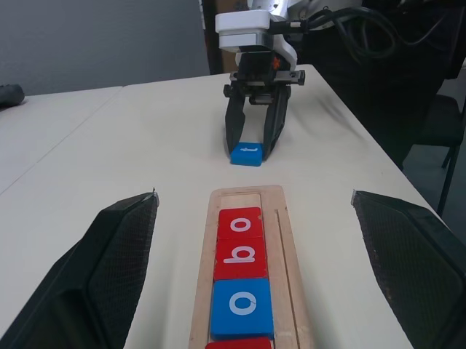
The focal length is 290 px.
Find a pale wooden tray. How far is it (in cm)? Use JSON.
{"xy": [292, 323], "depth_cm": 13.8}
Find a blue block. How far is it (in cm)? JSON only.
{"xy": [242, 303], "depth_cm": 14.4}
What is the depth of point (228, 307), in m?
0.143
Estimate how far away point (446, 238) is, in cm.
6.6
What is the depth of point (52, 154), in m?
0.350
